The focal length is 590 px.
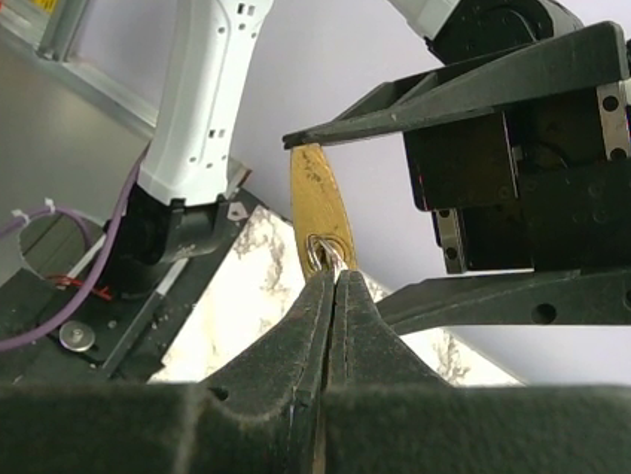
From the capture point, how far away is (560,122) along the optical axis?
22.6cm

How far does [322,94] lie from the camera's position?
0.76 metres

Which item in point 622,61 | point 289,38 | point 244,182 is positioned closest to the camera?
point 622,61

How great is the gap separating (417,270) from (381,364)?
0.81 metres

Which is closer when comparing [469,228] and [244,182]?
[469,228]

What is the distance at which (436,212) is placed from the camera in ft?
0.86

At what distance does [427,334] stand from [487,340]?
144mm

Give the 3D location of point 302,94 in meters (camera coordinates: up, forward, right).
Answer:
(0.187, 0.766, -0.016)

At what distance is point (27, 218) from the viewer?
59.9cm

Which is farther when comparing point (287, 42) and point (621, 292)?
point (287, 42)

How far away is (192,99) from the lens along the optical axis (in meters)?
0.47

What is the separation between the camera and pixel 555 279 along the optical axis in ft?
0.68

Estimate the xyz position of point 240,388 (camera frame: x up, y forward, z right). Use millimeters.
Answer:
(-20, 79, -10)

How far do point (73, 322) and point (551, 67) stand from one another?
19.04 inches

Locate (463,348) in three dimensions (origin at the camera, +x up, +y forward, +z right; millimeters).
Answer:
(-165, 867, 222)

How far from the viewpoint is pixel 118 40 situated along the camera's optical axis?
2.575 feet

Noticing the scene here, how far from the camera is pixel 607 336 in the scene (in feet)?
2.87

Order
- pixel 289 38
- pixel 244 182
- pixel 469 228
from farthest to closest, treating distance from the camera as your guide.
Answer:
pixel 244 182, pixel 289 38, pixel 469 228

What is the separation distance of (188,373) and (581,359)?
639 mm

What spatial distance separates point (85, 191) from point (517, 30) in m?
0.53

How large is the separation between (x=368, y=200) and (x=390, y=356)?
74.8 cm

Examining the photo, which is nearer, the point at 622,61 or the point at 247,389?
the point at 247,389

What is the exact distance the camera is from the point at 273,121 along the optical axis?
799 millimetres
